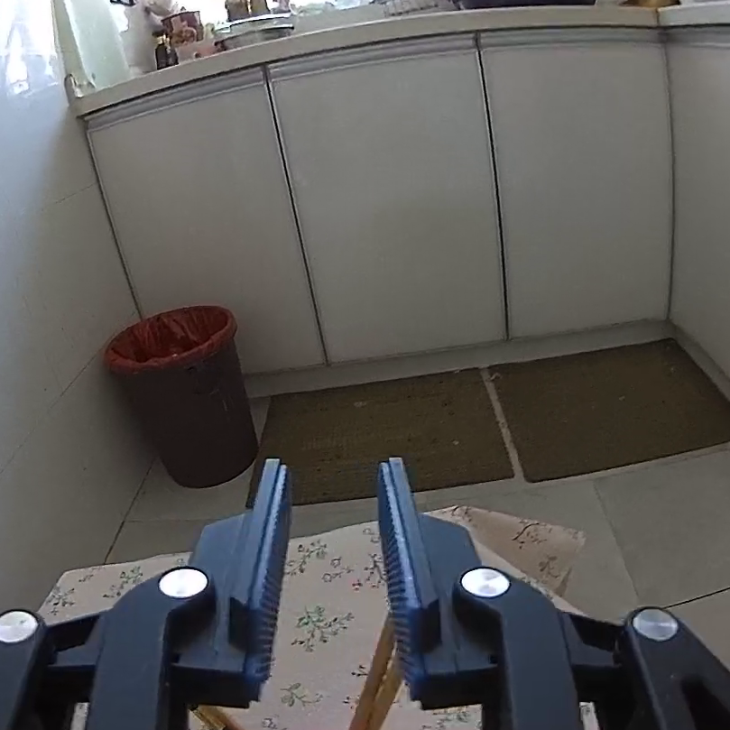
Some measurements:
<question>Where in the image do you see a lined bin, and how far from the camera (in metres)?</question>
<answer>column 188, row 409, 0.981 meters</answer>
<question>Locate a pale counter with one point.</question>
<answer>column 527, row 20</answer>
